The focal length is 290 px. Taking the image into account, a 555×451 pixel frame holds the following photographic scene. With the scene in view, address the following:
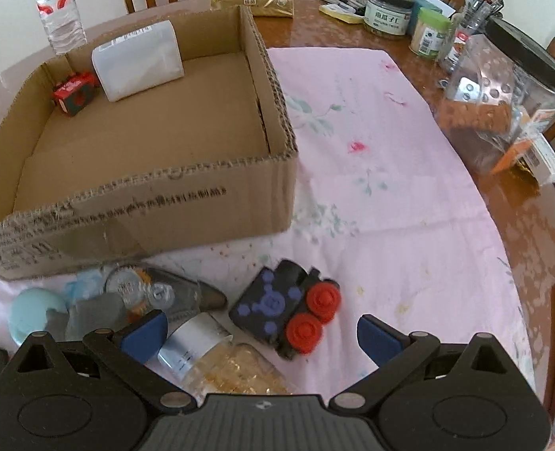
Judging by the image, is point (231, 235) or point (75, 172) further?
point (75, 172)

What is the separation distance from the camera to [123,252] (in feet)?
0.561

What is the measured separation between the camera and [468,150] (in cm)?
24.2

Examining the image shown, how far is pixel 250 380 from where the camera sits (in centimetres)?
12.1

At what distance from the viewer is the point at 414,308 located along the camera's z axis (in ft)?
0.584

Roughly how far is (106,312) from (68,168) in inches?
6.68

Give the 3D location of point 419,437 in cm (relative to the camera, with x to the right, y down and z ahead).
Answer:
(2.7, 3.8, 3.9)

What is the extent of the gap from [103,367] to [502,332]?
25.0cm

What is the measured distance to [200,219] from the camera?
0.158m

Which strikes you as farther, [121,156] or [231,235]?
[121,156]

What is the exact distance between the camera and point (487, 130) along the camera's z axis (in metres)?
0.222

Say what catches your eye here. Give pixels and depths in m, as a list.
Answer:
- small red toy car [75, 93]: 0.232 m
- white plastic container [138, 58]: 0.225 m
- teal case [36, 314]: 0.142 m
- capsule bottle [214, 363]: 0.124 m
- open cardboard box [163, 208]: 0.141 m

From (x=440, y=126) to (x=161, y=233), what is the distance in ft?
0.927

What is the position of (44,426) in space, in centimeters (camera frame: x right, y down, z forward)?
(-4.5, 3.8, 3.3)

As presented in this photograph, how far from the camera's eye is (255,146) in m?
0.219

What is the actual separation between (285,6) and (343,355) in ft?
1.539

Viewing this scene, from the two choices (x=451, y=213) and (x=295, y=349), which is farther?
(x=451, y=213)

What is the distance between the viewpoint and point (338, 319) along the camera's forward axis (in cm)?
17.4
